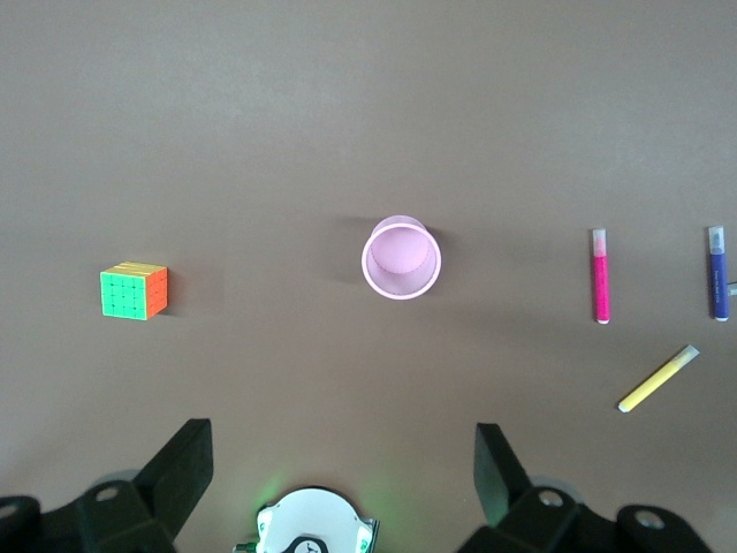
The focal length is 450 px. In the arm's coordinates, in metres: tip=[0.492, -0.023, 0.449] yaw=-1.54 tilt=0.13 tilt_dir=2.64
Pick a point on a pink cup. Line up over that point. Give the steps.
Pink cup: at (400, 262)
Spot straight below the gripper: (385, 261)
Error right in the picture ~ 0.020 m
Error up in the picture ~ -0.001 m
Picture right, in the arm's axes = (cos(yaw), sin(yaw)) = (cos(-1.54), sin(-1.54)) = (0.031, -1.000)
Picture up, in the arm's axes = (-sin(yaw), cos(yaw)) = (1.000, 0.031)
Move = error right * picture right + error up * picture up = 0.020 * (0.031, -1.000) + (-0.001) * (1.000, 0.031) = (0.000, -0.020) m
Goal = tip + move = (0.492, -0.023) + (0.000, -0.020) = (0.492, -0.043) m
Distance to move = sqrt(0.000**2 + (-0.020)**2) = 0.02000 m
Lined up to begin with (within 0.02 m)? 0.02000 >= 0.02, so no
